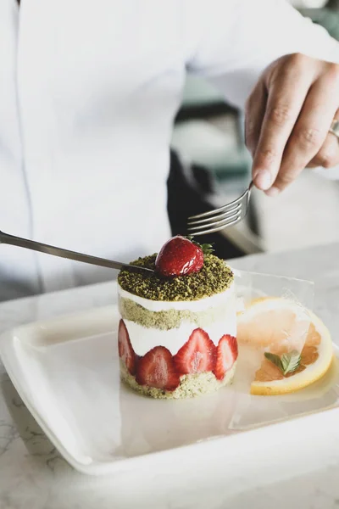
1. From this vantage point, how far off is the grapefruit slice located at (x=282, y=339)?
59.8 centimeters.
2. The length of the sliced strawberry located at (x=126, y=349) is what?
3.3 centimeters.
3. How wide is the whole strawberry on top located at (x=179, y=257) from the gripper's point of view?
2.8 centimeters.
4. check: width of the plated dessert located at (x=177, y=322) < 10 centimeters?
Yes.
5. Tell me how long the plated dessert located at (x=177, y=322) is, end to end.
9.2 centimeters.
